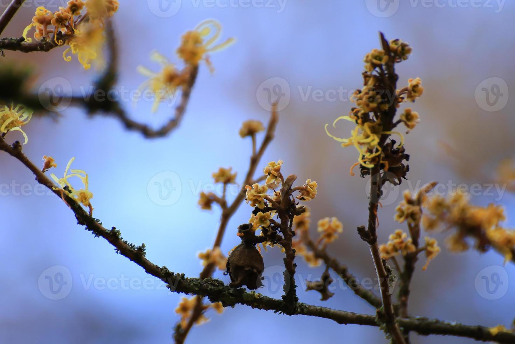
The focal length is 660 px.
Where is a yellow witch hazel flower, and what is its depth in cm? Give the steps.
Location: (363, 139)
Edge pixels: (325, 127), (400, 146)
Size in the image = √((400 − 325)² + (146 − 127)²) = 77 px
Real size ≈ 1.7 cm
Distance = focal length × real size / size in the image = 660 × 1.7 / 77 = 14.6 cm
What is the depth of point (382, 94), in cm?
14.7
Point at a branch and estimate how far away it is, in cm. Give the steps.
Location: (343, 273)
Edge pixels: (302, 236), (379, 306)
Size in the image = √((379 − 302)² + (306 − 236)²) = 104 px
Real size ≈ 3.1 cm
Distance = focal length × real size / size in the image = 660 × 3.1 / 104 = 19.7 cm
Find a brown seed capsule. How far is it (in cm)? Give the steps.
Location: (245, 261)
Edge pixels: (245, 224), (247, 287)
Size in the image = √((247 − 245)² + (287 − 224)²) = 63 px
Real size ≈ 1.5 cm
Distance = focal length × real size / size in the image = 660 × 1.5 / 63 = 15.7 cm
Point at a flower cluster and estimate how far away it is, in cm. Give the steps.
Location: (379, 106)
Edge pixels: (352, 174), (398, 39)
Size in the image = √((398 − 352)² + (174 − 39)²) = 143 px
Real size ≈ 3.2 cm
Distance = focal length × real size / size in the image = 660 × 3.2 / 143 = 14.8 cm
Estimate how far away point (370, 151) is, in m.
0.150
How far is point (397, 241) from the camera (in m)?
0.170
